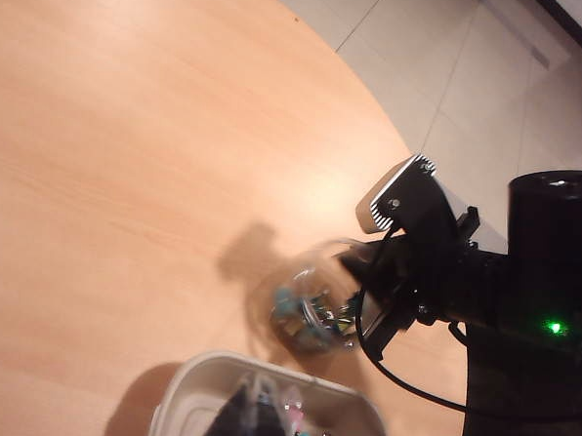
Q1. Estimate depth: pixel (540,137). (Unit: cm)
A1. 284.5

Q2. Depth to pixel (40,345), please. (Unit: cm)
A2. 31.5

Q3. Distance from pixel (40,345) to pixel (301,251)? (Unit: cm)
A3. 24.7

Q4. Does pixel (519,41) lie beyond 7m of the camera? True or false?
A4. False

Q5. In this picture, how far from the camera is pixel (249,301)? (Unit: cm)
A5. 40.9

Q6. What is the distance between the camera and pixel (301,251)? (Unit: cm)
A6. 46.5

